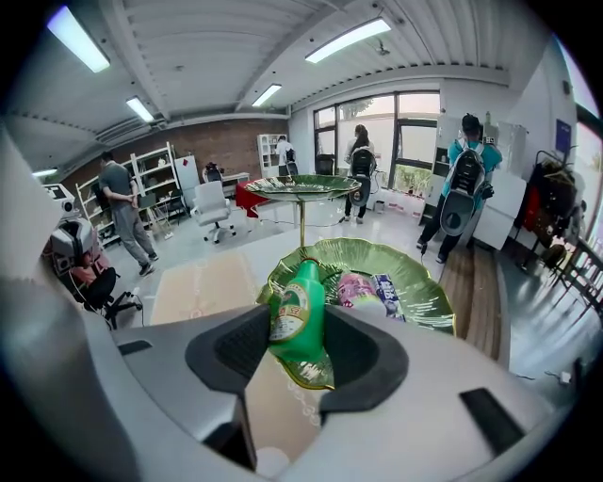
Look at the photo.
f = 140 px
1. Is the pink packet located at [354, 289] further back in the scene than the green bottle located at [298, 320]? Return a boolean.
true
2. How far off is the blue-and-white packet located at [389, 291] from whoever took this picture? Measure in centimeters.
13.8cm
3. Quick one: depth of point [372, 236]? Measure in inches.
77.0in
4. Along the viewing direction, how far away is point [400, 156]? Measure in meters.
2.446m
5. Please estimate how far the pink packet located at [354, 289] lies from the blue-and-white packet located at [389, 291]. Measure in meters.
0.047m
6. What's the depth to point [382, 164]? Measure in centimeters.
281.1cm
